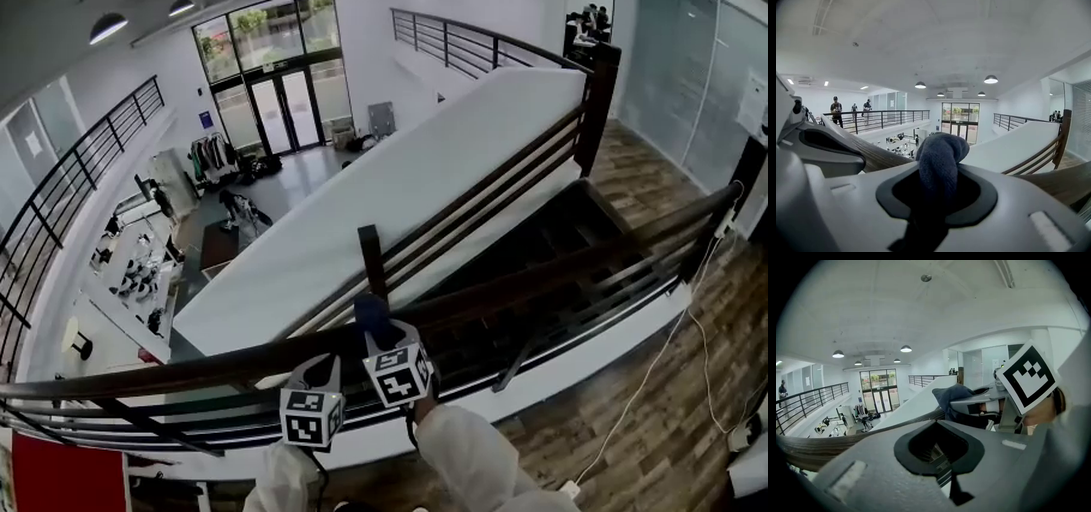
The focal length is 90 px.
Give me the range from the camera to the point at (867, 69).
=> 2.61 m
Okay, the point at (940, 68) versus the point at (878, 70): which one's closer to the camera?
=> The point at (878, 70)
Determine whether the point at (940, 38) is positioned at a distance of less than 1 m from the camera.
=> No
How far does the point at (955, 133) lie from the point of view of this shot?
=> 8.02 m
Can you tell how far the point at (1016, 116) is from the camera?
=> 2.88 m
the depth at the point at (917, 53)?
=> 2.91 m
